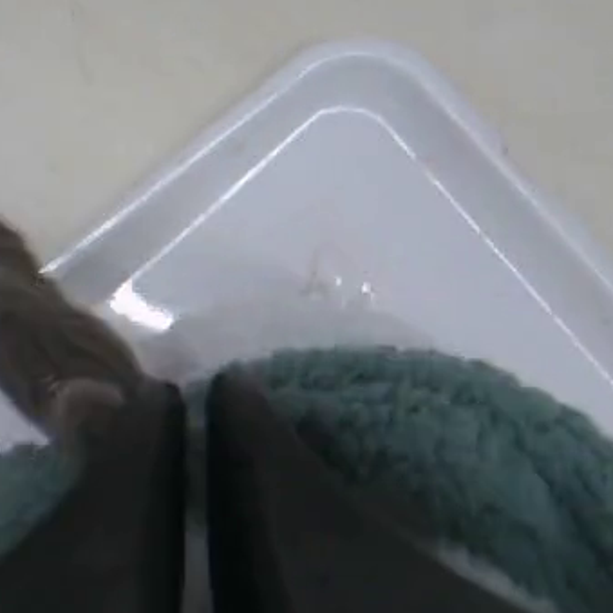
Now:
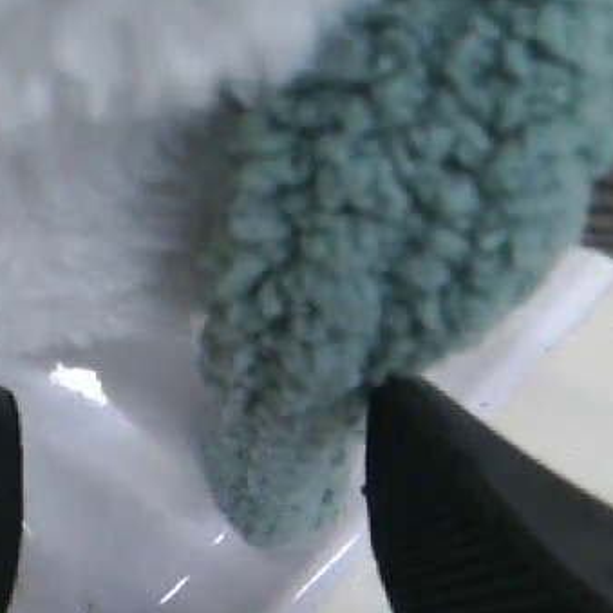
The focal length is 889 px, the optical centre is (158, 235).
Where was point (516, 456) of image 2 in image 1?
on the gripper
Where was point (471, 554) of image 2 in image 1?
on the gripper
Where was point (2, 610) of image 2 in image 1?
on the gripper
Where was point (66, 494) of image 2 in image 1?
out of view
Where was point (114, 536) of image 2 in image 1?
out of view
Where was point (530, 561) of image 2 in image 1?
on the gripper
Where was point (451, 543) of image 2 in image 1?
on the gripper
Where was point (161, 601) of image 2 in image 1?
out of view
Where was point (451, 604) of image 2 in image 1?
on the gripper
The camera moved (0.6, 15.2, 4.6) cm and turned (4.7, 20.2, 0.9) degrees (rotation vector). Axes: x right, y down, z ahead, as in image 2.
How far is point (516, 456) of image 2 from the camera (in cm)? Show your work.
In image 1: it moves with the camera, so can't triangulate
Estimated depth ≈ 9.1 cm
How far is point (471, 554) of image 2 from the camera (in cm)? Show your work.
In image 1: it moves with the camera, so can't triangulate
Estimated depth ≈ 8.4 cm
